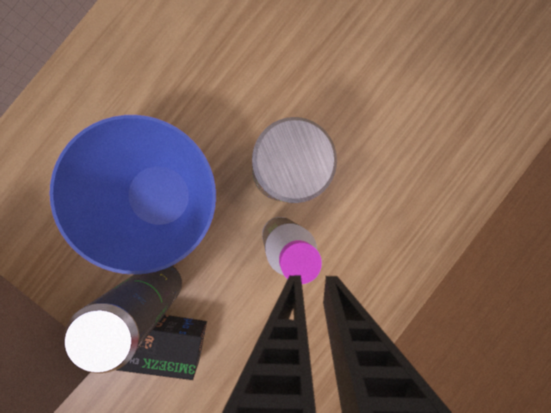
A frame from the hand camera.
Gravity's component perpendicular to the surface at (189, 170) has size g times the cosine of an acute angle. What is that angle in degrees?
55
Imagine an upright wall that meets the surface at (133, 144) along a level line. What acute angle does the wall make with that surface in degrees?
32
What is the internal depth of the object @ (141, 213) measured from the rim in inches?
2.6
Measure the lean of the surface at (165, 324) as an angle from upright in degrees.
0
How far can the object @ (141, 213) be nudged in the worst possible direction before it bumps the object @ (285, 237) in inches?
2.2
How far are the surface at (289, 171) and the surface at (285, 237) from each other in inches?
2.2
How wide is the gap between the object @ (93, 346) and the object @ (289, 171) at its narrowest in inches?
5.5
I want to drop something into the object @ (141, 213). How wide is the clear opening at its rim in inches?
5.7
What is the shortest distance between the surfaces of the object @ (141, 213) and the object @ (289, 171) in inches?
1.5
